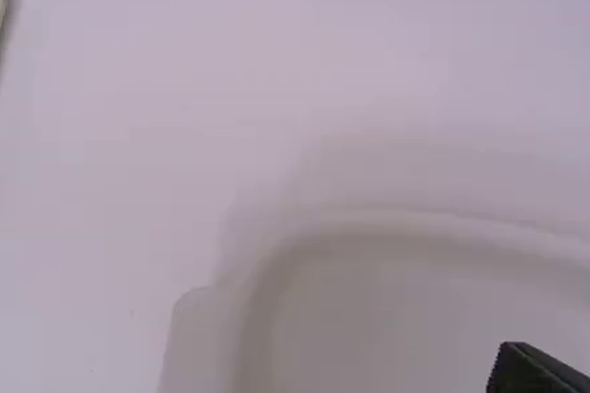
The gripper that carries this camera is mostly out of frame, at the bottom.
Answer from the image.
Which direction and how far sideways to align the fingertips with the white tub at column 436, row 259? I need it in cm.
Answer: right 9.4
In gripper-forward terms, how far away is the white tub at column 436, row 259 from the tips? I need it in cm. Number only.
Answer: 13.9
